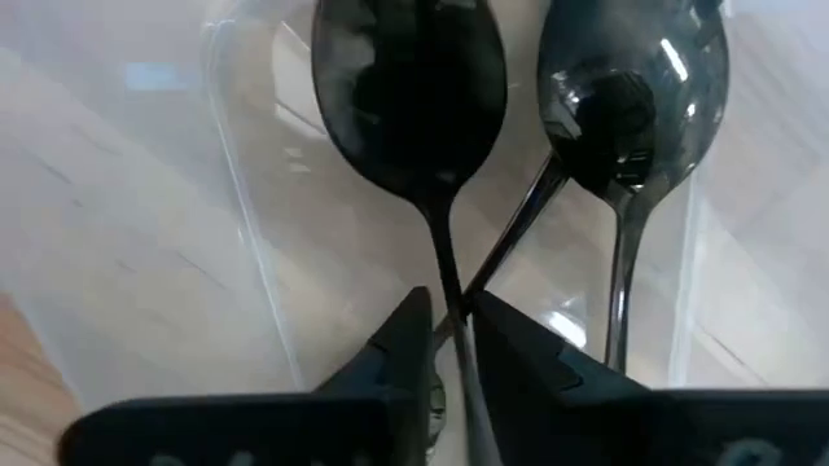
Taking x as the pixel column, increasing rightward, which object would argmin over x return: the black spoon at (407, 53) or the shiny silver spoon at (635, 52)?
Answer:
the black spoon
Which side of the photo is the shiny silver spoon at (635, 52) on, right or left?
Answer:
right
